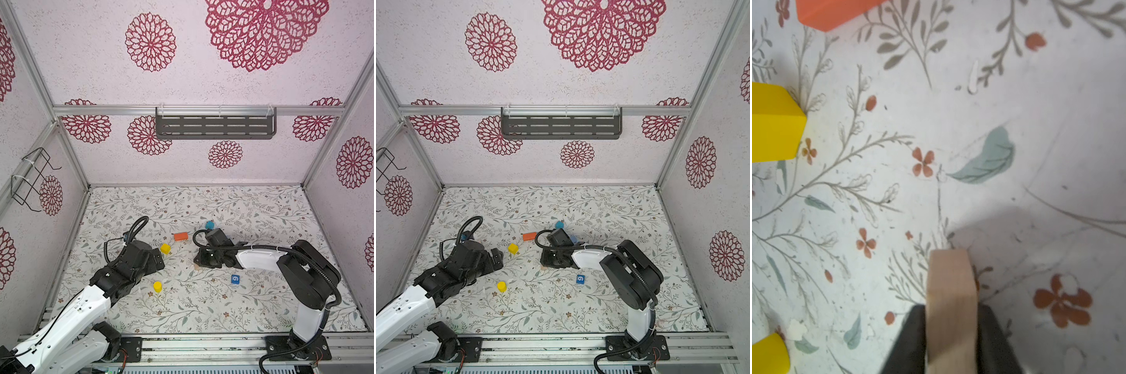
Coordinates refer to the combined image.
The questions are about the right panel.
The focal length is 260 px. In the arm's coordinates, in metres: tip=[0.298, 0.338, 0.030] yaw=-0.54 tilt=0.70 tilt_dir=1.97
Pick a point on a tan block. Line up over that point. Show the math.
Tan block: at (951, 309)
Going straight down, the gripper lands at: (964, 305)
Offset right in the image ≈ 0.012 m, after correcting for the viewing angle (in raw pixels, the point is left of the landing spot)
Offset up in the image ≈ 0.015 m
Image right, in the arm's axes = (cos(yaw), sin(yaw)) = (cos(-0.54), sin(-0.54)) = (0.858, -0.514)
Image up, in the arm's axes = (-sin(yaw), cos(yaw)) = (0.514, 0.858)
Move = offset right × image right + offset up × image up = 0.012 × (0.858, -0.514) + 0.015 × (0.514, 0.858) = (0.018, 0.007) m
Goal = tip + move = (0.298, 0.338) + (0.018, 0.007) = (0.316, 0.345) m
Length of the move = √(0.018² + 0.007²) = 0.019 m
Lined up before moving (within 0.02 m)? 0.019 < 0.02, so yes
